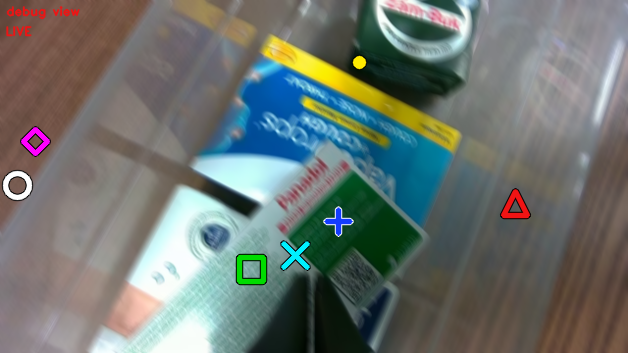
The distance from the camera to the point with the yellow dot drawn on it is 6.9 in.
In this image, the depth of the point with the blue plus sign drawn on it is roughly 4.4 in.
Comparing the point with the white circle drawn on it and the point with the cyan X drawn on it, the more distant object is the point with the white circle drawn on it.
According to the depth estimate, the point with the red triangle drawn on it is 7.6 in from the camera.
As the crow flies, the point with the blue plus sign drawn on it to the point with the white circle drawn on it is 7.1 in.
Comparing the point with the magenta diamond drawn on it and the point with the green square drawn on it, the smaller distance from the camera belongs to the point with the green square drawn on it.
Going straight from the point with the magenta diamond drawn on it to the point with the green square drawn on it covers 6.2 in.
